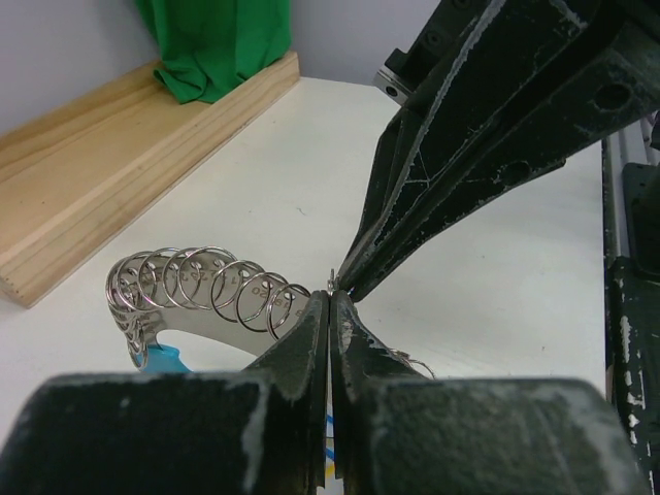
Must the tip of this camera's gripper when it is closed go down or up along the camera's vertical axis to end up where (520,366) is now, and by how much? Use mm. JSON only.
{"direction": "down", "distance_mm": 72}

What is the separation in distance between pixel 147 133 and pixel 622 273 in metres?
0.621

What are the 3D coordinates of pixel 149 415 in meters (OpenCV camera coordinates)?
(-0.015, 0.013, 0.032)

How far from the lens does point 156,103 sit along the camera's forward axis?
26.41 inches

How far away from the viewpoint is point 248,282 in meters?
0.149

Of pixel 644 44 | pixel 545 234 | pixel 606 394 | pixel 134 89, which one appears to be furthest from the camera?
pixel 134 89

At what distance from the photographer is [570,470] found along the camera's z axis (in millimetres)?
29

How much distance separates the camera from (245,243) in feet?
1.366

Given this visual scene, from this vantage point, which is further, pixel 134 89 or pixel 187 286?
pixel 134 89

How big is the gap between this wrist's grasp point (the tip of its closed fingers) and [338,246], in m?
0.259

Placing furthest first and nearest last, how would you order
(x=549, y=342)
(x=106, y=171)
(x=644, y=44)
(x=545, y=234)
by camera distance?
(x=106, y=171) > (x=545, y=234) > (x=549, y=342) > (x=644, y=44)

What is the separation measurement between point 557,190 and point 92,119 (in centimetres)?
65.6

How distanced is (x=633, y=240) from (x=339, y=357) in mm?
420

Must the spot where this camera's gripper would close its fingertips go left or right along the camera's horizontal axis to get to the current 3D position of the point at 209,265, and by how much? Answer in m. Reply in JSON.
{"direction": "left", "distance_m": 0.045}

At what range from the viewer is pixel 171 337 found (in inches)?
13.13

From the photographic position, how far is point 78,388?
1.31 inches

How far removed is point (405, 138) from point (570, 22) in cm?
7.3

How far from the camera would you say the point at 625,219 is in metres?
0.417

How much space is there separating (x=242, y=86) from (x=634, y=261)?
533mm

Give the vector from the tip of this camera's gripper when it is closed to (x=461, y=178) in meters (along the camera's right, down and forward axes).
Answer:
(0.043, -0.041, -0.017)

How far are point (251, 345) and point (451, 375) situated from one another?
194 mm

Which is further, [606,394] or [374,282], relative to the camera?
[606,394]

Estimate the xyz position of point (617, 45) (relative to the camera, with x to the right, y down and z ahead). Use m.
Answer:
(0.067, -0.048, 0.095)

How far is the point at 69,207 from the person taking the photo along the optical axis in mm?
386

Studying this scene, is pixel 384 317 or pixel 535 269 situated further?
pixel 535 269

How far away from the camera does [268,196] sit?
0.476m

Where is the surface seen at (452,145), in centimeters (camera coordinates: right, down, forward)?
(3.7, -3.2, 12.7)
